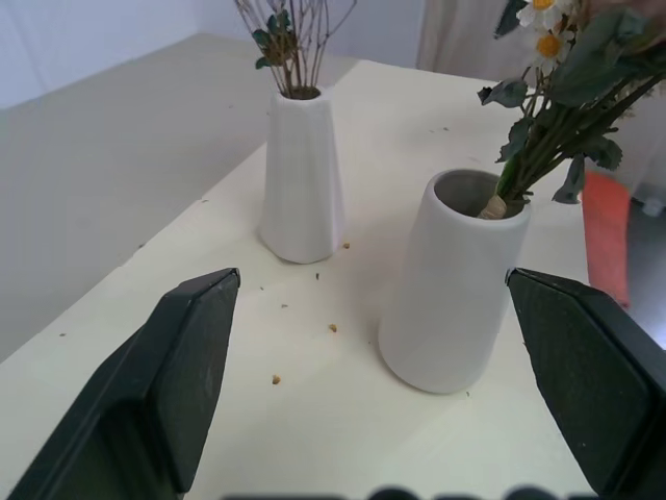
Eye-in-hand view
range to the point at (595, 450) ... 7 cm
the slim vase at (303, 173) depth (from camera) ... 32 cm
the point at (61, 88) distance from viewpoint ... 67 cm
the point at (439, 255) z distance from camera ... 22 cm
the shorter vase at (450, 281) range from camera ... 23 cm
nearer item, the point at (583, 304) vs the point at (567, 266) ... The point at (583, 304)
